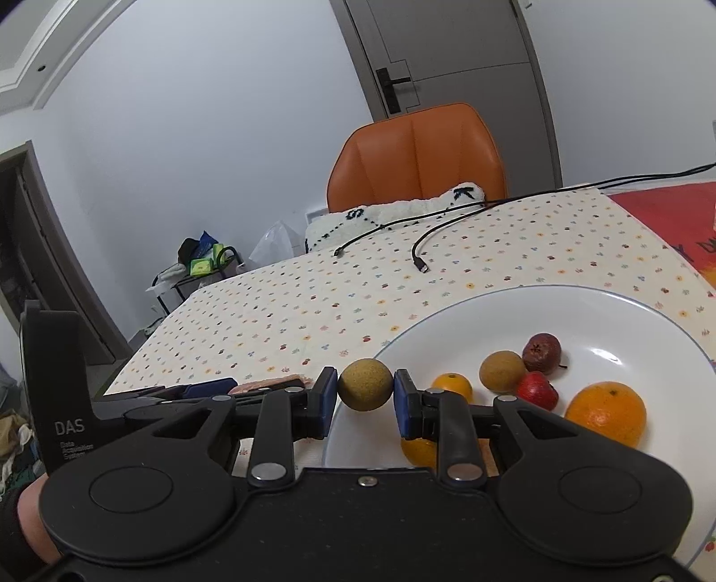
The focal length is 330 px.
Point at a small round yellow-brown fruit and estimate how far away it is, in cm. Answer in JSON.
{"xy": [365, 383], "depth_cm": 12.6}
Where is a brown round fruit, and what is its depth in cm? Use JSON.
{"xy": [500, 370], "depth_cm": 17.1}
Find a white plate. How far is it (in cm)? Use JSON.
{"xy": [627, 313], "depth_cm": 15.5}
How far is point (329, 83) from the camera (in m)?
1.382
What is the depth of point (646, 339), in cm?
14.0
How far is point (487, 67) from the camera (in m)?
1.248
